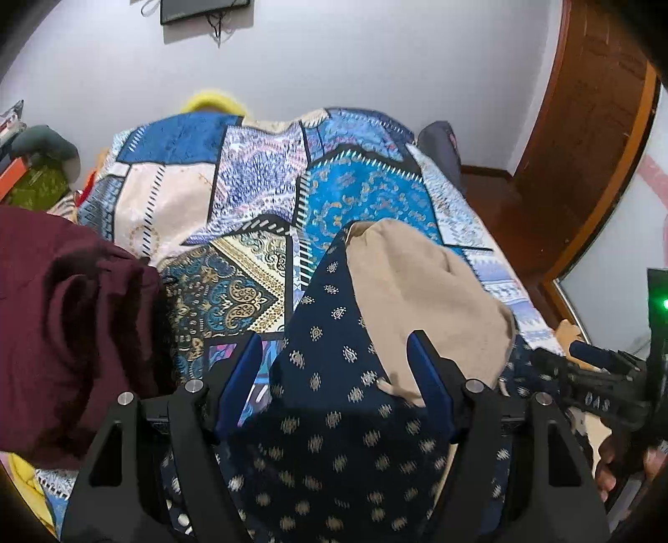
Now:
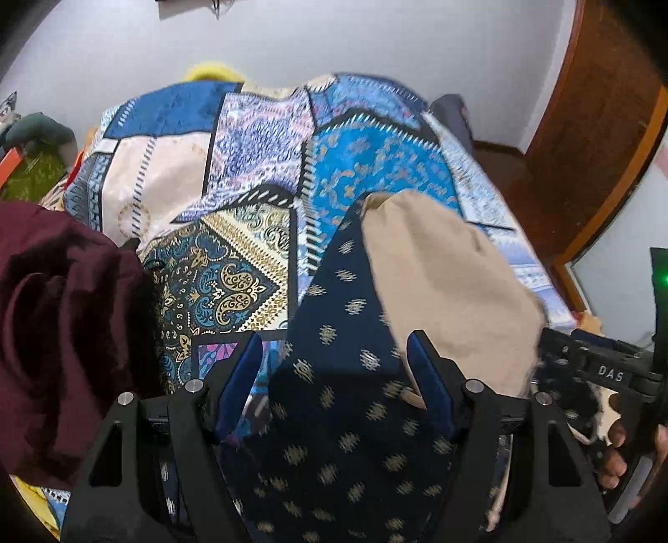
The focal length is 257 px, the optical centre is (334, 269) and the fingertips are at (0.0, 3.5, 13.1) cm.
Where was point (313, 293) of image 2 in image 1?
[305, 302]
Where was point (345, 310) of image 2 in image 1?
[331, 315]
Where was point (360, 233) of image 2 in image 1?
[345, 256]
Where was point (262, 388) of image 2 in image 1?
[263, 379]
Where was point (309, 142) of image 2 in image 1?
[302, 177]
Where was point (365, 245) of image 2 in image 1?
[349, 265]
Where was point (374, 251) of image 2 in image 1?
[356, 270]
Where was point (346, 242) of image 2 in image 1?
[332, 263]
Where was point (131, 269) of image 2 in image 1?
[153, 280]
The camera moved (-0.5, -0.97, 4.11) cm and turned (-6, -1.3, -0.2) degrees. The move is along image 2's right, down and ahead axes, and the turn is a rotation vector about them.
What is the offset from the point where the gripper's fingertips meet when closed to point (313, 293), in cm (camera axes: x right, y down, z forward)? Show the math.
Match in image 1: (305, 302)
Lens distortion: small
With the camera's turn undone = (305, 302) rotated by (6, 1.3, 0.2) degrees = (311, 275)
Disparity in y = 275 - 293 = -18 px
Pixels from centre = 275 - 269 = 6 px
Depth = (focal length · move down - pixels from centre · move ahead) / disparity = (257 · (-0.97) - 6 · 4.11) / (-18) = (-249.29 - 24.66) / (-18) = -273.95 / (-18) = 15.2 cm
Right of the camera = (x - centre x) · depth / focal length = (313 - 334) · 15.2 / 257 = -1.2 cm
Down from the camera = (y - centre y) · depth / focal length = (293 - 269) · 15.2 / 257 = 1.4 cm
From the fingertips = (right, down, depth) - fingertips = (-1.2, 1.4, 15.2) - (0.0, 3.5, 13.1) = (-1.2, -2.1, 2.1) cm
If I closed now, would that point be between the fingertips? no
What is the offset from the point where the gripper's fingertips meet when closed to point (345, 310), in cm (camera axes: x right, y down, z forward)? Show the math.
Match in image 1: (331, 315)
Lens distortion: small
With the camera's turn undone = (331, 315) rotated by (6, 1.3, 0.2) degrees = (337, 288)
Disparity in y = 288 - 310 = -22 px
Pixels from centre = 288 - 269 = 19 px
Depth = (focal length · move down - pixels from centre · move ahead) / disparity = (257 · (-0.97) - 19 · 4.11) / (-22) = (-249.29 - 78.09) / (-22) = -327.38 / (-22) = 14.9 cm
Right of the camera = (x - centre x) · depth / focal length = (345 - 334) · 14.9 / 257 = 0.6 cm
Down from the camera = (y - centre y) · depth / focal length = (310 - 269) · 14.9 / 257 = 2.4 cm
From the fingertips = (right, down, depth) - fingertips = (0.6, 2.4, 14.9) - (0.0, 3.5, 13.1) = (0.6, -1.1, 1.8) cm
If I closed now, would that point be between the fingertips? no
